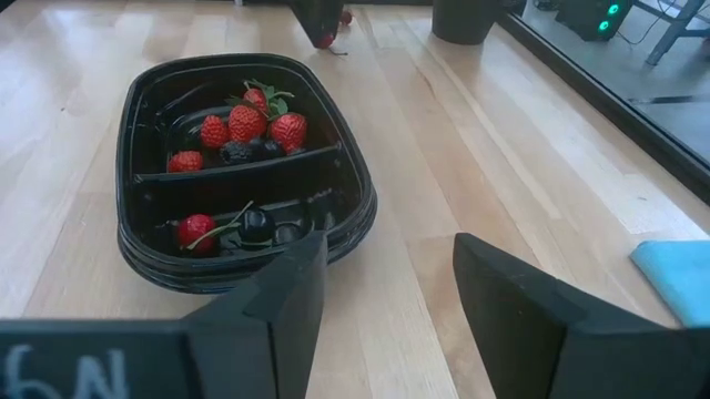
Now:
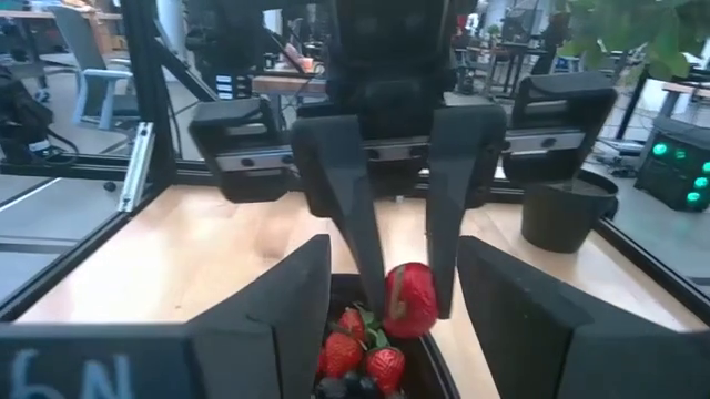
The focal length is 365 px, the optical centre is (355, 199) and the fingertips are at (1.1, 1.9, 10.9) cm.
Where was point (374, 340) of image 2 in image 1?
[276, 110]
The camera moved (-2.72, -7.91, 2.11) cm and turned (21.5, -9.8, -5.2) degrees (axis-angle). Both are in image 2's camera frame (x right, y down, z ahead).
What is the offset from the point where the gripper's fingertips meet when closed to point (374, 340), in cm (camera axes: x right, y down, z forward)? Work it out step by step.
Match in image 1: (276, 110)
Lens distortion: small
Corrected for the turn = (276, 110) rotated by (-21.5, 9.8, 5.2) degrees = (343, 246)
Parallax in y = 246 - 340 = -94 px
Pixels from centre = 246 - 199 = 47 px
Depth = (focal length · move down - pixels from centre · move ahead) / parallax = (365 · (-7.91) - 47 · 2.11) / (-94) = (-2887.15 - 99.17) / (-94) = -2986.32 / (-94) = 31.8 cm
Right of the camera = (x - centre x) · depth / focal length = (374 - 355) · 31.8 / 365 = 1.7 cm
Down from the camera = (y - centre y) · depth / focal length = (340 - 199) · 31.8 / 365 = 12.3 cm
From the fingertips = (right, down, depth) - fingertips = (1.7, 12.3, 31.8) - (1.1, 1.9, 10.9) = (0.6, 10.4, 20.9) cm
Would closing now pinch that exact spot? no
